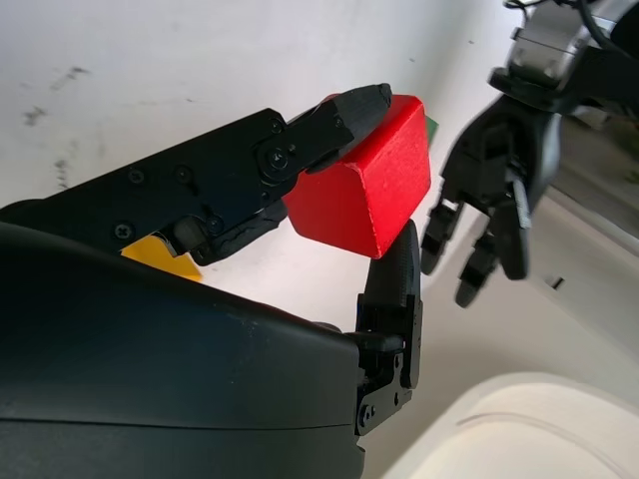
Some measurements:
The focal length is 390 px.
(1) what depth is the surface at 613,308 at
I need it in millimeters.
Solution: ~1401 millimeters
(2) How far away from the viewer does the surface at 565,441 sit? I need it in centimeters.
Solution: ~105.3 centimeters
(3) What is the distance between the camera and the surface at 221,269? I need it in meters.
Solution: ~0.381 meters
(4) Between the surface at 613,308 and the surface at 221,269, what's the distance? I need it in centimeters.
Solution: ~154.2 centimeters
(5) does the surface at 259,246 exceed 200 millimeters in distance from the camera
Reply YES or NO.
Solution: YES
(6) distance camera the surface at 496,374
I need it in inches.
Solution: ~44.8 inches
